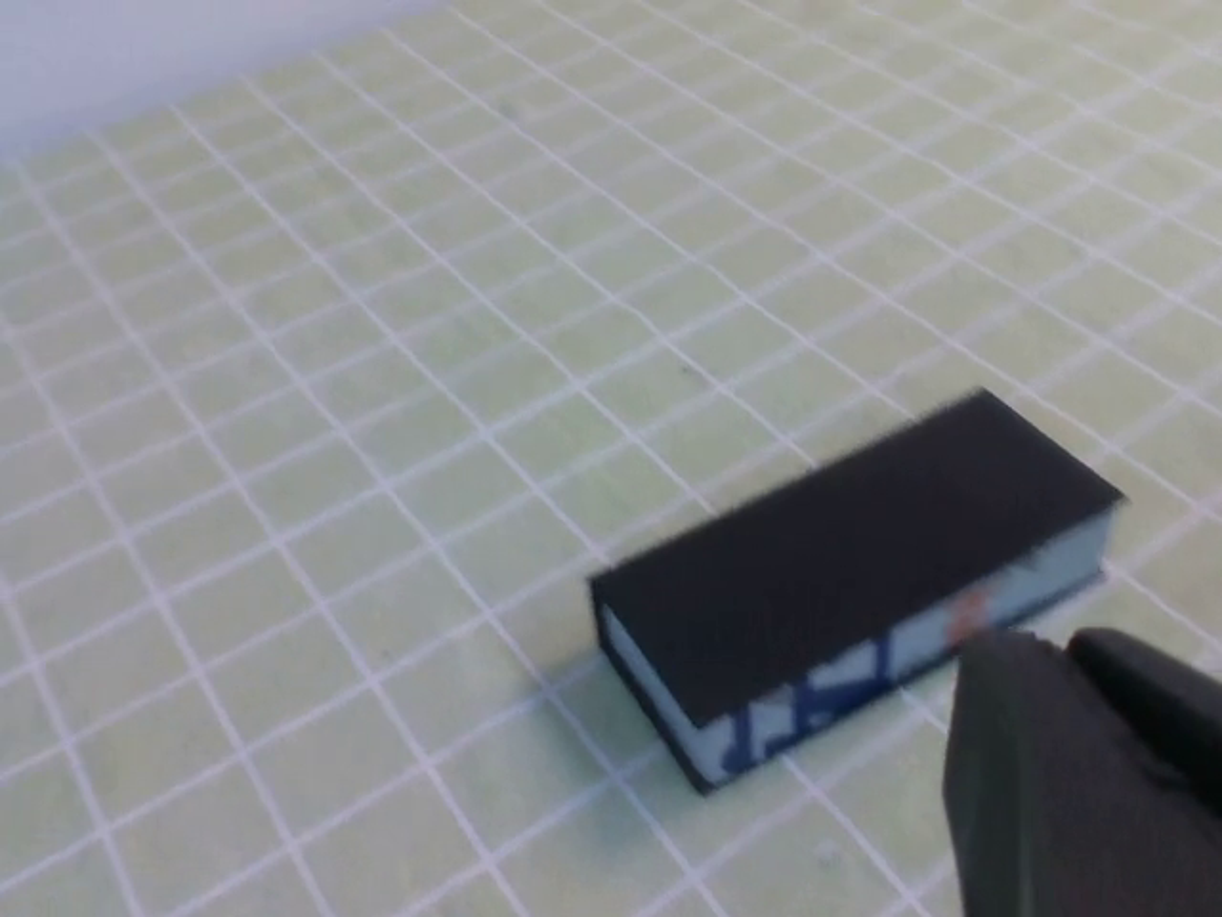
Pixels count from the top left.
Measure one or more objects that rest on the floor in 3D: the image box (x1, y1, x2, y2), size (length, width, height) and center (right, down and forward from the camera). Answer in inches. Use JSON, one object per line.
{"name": "black rectangular box", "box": [590, 390, 1123, 793], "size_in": [6.6, 2.7, 1.4], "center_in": [3.2, 1.7, 15.3]}

